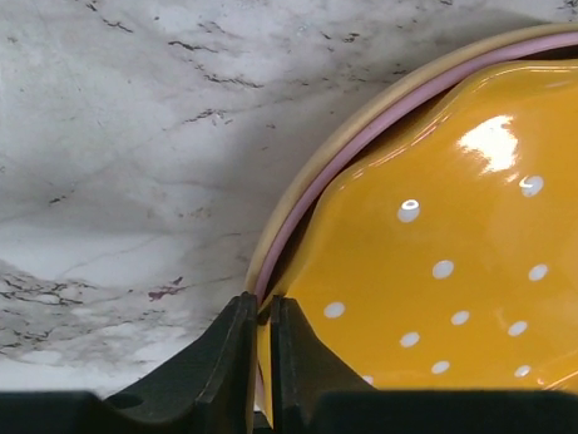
Please report the distance between the lens and pixel (263, 24). Tell me briefly.
=> Estimated at 0.144 meters.
How far into the scene is pixel (572, 152), counting from the camera? Tell me briefly.
=> Estimated at 0.167 meters.
Could you estimate how far pixel (364, 4) is from the camera? Answer in a sentence.
=> The camera is 0.149 meters from pixel (364, 4).
pixel (276, 179) further from lens than pixel (112, 24)
Reply YES or NO.
=> YES
Estimate how far pixel (104, 68) lies from pixel (443, 333) in the physical scene. Tell me briefly.
=> About 0.156 meters apart.
